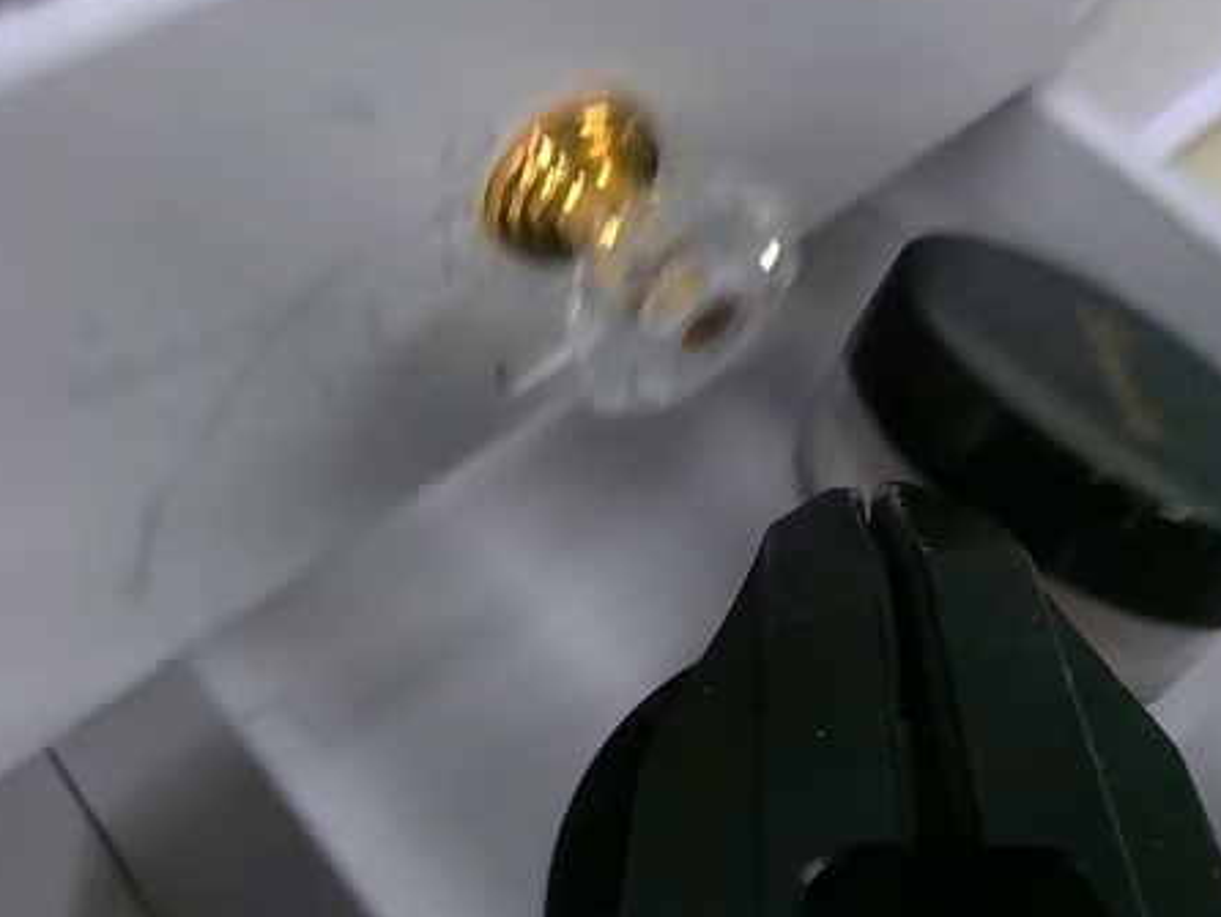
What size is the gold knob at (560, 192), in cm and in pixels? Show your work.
True size ≈ 1.4 cm
Edges: (518, 254), (625, 98)
Apparent size = sqrt((625 - 518)^2 + (254 - 98)^2) = 189 px
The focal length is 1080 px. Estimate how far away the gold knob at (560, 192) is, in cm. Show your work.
Depth = focal length * true size / apparent size = 1080 * 1.4 / 189 = 8.0 cm
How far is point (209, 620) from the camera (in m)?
0.086
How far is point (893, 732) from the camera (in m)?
0.062
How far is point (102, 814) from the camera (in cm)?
12.4
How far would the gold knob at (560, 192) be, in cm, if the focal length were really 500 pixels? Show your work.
Depth = focal length * true size / apparent size = 500 * 1.4 / 189 = 3.7 cm
